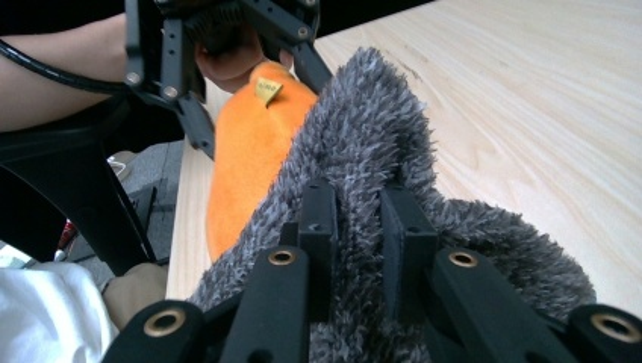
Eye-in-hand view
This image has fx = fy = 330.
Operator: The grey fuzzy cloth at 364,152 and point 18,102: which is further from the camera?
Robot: point 18,102
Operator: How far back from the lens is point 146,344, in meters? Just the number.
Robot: 0.051
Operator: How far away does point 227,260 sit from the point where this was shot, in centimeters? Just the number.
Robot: 9.6
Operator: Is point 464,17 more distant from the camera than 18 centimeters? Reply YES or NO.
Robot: YES
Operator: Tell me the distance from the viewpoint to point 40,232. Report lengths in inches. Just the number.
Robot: 41.1
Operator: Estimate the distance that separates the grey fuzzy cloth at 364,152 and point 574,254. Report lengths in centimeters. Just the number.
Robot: 16.0
